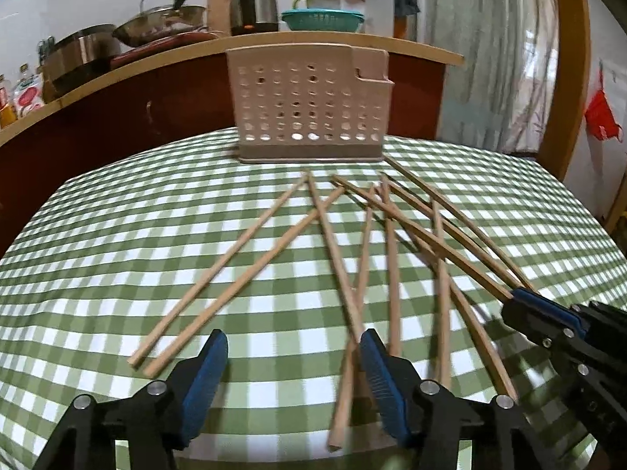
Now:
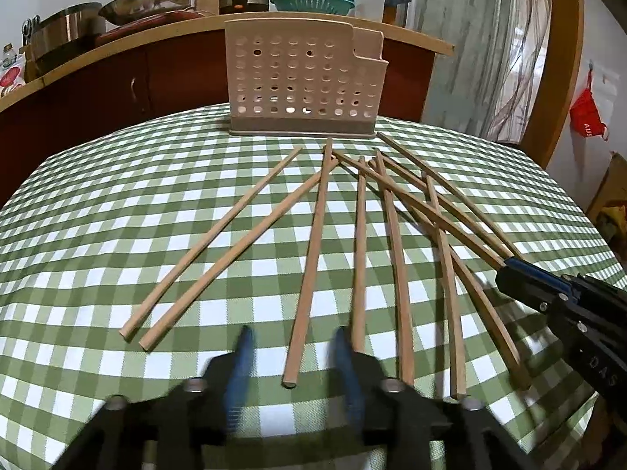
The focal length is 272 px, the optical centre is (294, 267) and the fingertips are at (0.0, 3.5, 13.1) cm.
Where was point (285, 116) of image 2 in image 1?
[292, 143]
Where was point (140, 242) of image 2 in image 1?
[150, 274]
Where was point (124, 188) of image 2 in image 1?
[137, 219]
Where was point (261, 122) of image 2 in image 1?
[269, 150]
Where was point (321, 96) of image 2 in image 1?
[327, 121]
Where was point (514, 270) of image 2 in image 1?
[519, 302]
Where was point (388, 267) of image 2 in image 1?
[384, 302]
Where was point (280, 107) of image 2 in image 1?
[287, 134]
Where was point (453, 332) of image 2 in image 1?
[441, 369]
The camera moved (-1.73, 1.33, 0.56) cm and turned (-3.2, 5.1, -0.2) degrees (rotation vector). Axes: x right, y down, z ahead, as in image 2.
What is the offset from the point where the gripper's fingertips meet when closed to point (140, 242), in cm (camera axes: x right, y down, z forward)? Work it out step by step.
Same point in image 1: (150, 274)
Lens distortion: significant, but it mostly cancels in the depth
Without the rotation = (150, 274) rotated by (3.2, -5.1, 0.2) degrees = (117, 258)
Disparity in x = 117 - 140 = -23 px
Pixels from centre = 117 - 294 = -177 px
Depth = (focal length * move right - pixels from centre * move ahead) / disparity = (272 * (-1.73) - (-177) * 0.56) / (-23) = (-470.56 - (-99.12)) / (-23) = -371.44 / (-23) = 16.1 cm
Right of the camera ~ -10.3 cm
Down from the camera ~ -1.7 cm
Offset = (right, down, depth) - fingertips = (-10.3, -1.7, 16.1) - (0.0, 3.5, 13.1) = (-10.3, -5.2, 3.0) cm
Would closing now pinch that exact spot? no
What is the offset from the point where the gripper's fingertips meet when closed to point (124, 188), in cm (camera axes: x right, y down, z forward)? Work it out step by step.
Same point in image 1: (137, 219)
Lens distortion: too large to triangulate
Estimated depth ~ 21.8 cm
Right of the camera ~ -16.6 cm
Down from the camera ~ -7.7 cm
Offset = (right, down, depth) - fingertips = (-16.6, -7.7, 21.8) - (0.0, 3.5, 13.1) = (-16.6, -11.2, 8.7) cm
Would closing now pinch that exact spot? no
